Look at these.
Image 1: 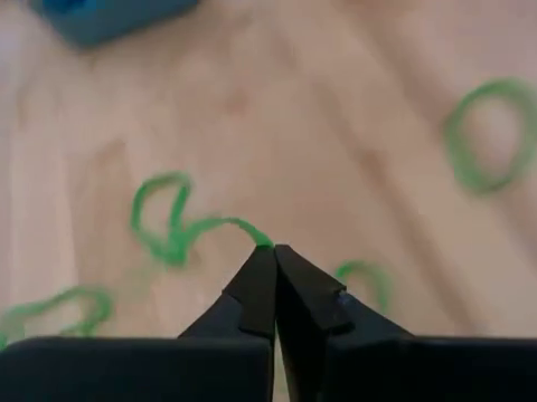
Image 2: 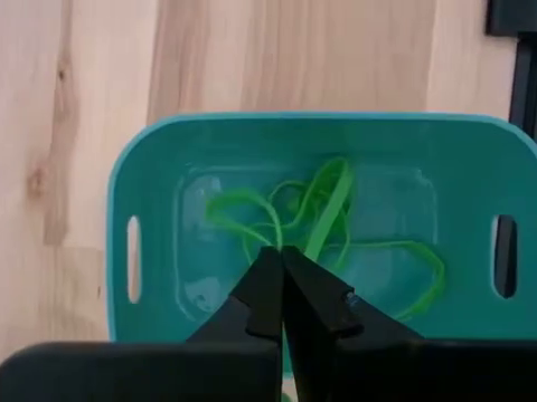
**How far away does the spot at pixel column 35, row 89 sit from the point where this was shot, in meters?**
0.173 m

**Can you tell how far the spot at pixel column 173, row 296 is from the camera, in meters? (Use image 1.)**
0.201 m

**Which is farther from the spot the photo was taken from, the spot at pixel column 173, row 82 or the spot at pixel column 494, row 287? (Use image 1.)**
the spot at pixel column 173, row 82

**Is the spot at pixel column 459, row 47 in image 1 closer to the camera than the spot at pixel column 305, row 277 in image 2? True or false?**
false

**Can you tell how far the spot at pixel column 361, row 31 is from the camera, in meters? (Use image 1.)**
0.265 m

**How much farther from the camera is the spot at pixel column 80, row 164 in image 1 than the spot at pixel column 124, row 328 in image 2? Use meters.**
0.132 m

